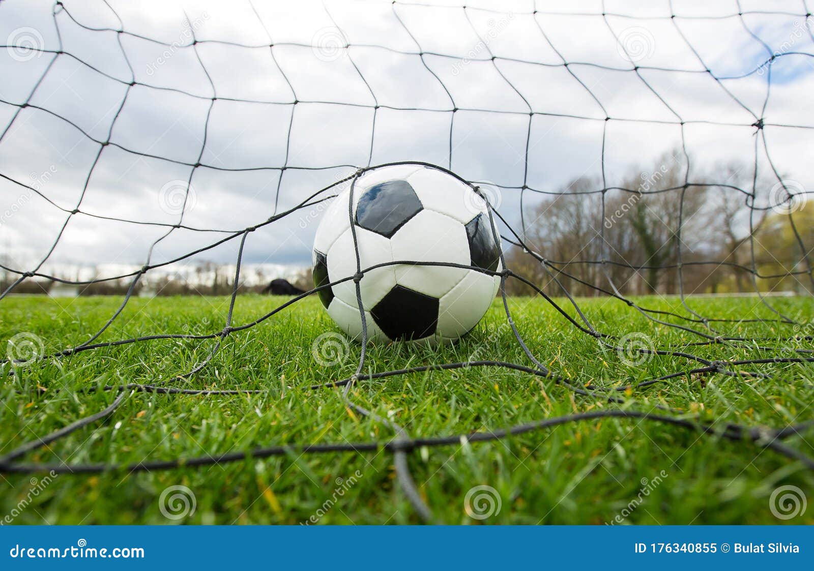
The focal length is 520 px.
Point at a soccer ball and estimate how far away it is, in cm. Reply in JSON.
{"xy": [408, 236], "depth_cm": 58.8}
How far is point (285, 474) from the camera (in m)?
0.38
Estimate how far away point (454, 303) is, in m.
0.61
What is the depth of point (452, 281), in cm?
60.1
